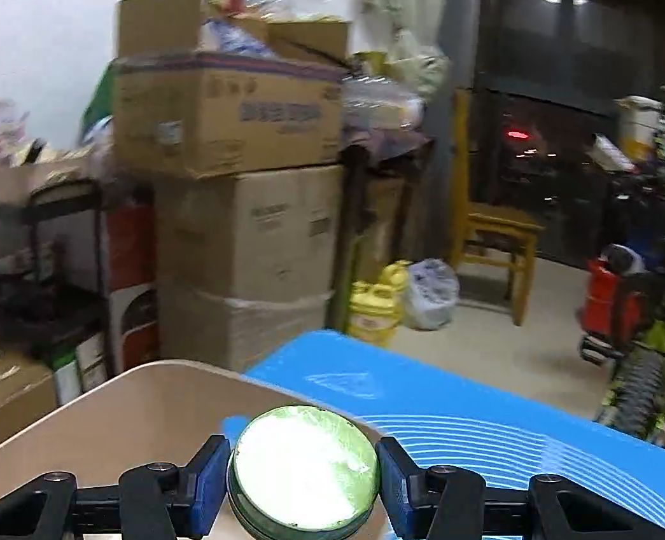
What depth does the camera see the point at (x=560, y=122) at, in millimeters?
The depth is 2741 mm.
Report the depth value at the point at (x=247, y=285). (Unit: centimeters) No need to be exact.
100 cm, roughly.
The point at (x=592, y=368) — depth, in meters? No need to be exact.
1.65 m from the camera.
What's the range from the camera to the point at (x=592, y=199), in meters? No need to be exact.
Maybe 2.76 m.
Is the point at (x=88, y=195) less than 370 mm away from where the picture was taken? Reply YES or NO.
NO.
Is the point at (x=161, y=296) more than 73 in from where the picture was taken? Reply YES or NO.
NO.
